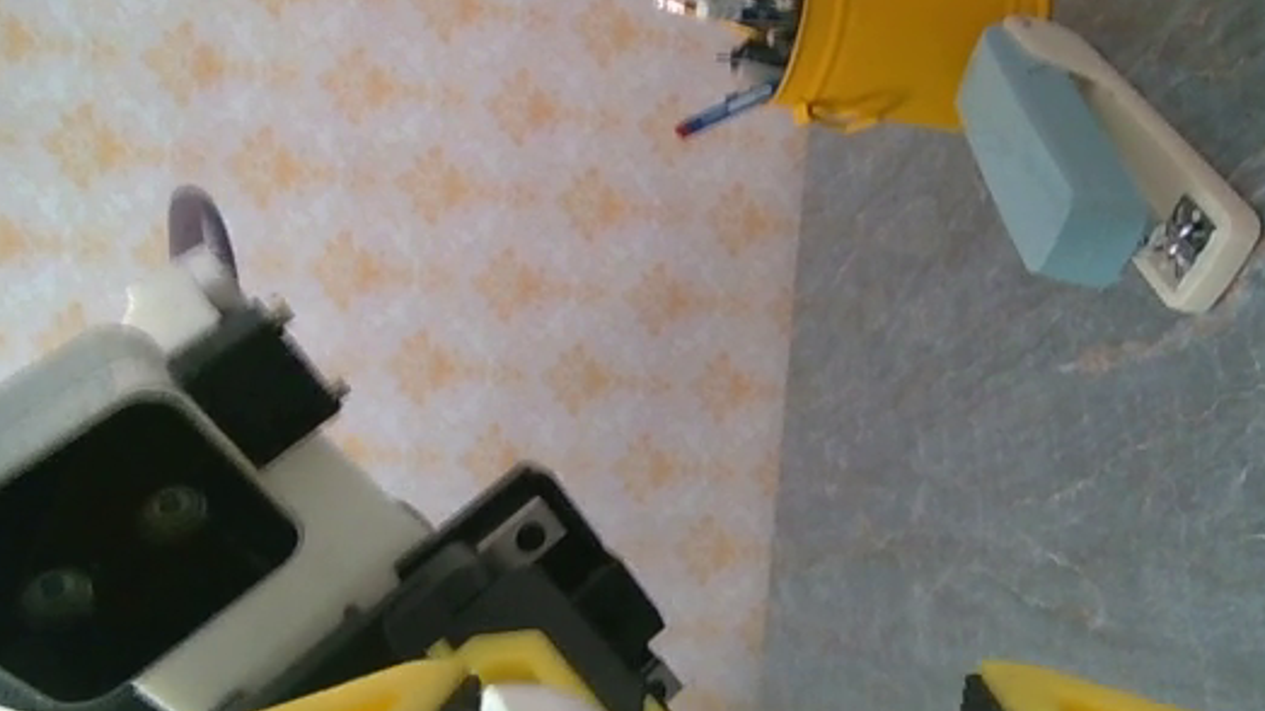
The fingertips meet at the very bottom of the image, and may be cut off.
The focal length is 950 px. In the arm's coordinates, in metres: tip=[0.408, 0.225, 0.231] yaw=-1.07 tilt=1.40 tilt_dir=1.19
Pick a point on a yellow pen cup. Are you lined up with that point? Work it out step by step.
Yellow pen cup: pixel (893, 18)
Spot straight below the gripper: right of the picture
Error right in the picture ≈ -0.190 m
Error up in the picture ≈ 0.288 m
Picture right, in the arm's axes = (cos(yaw), sin(yaw)) = (cos(-1.07), sin(-1.07)) = (0.480, -0.877)
Picture up, in the arm's axes = (-sin(yaw), cos(yaw)) = (0.877, 0.480)
Move = error right × picture right + error up × picture up = -0.190 × (0.480, -0.877) + 0.288 × (0.877, 0.480) = (0.161, 0.305) m
Target = tip + move = (0.408, 0.225) + (0.161, 0.305) = (0.569, 0.530) m
Length of the move = √(0.161² + 0.305²) = 0.345 m
Lined up (within 0.02 m)? 0.345 ≥ 0.02, so no
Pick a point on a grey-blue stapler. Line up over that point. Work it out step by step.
Grey-blue stapler: pixel (1075, 165)
Spot straight below the gripper: right of the picture
Error right in the picture ≈ -0.119 m
Error up in the picture ≈ 0.169 m
Picture right, in the arm's axes = (cos(yaw), sin(yaw)) = (cos(-1.07), sin(-1.07)) = (0.480, -0.877)
Picture up, in the arm's axes = (-sin(yaw), cos(yaw)) = (0.877, 0.480)
Move = error right × picture right + error up × picture up = -0.119 × (0.480, -0.877) + 0.169 × (0.877, 0.480) = (0.091, 0.185) m
Target = tip + move = (0.408, 0.225) + (0.091, 0.185) = (0.499, 0.410) m
Length of the move = √(0.091² + 0.185²) = 0.206 m
Lined up already (within 0.02 m)? 0.206 ≥ 0.02, so no
